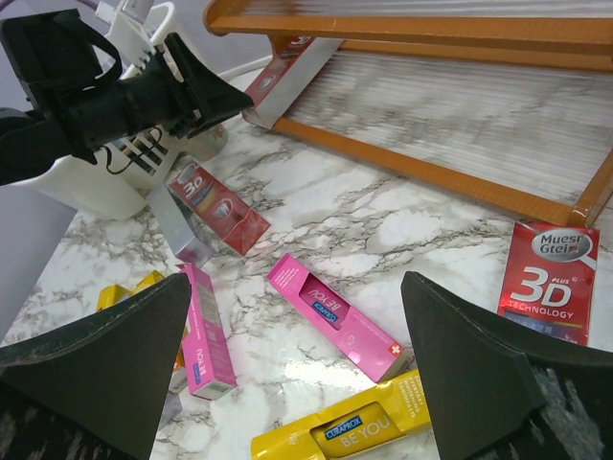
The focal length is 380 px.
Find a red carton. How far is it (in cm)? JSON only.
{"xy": [550, 273], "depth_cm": 26.9}
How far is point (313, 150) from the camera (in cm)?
52.3
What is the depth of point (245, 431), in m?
0.362
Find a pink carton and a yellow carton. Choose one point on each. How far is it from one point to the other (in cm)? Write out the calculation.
Pink carton: at (358, 337), depth ≈ 31.9 cm
Yellow carton: at (116, 292), depth ≈ 51.6 cm
Gap in the image plane ≈ 30.8 cm
Depth gap = 51.6 - 31.9 = 19.7 cm
Straight-line distance = √(gap in the image plane² + depth gap²) = √(30.8² + 19.7²) = 36.6 cm
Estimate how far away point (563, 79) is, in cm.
38.8
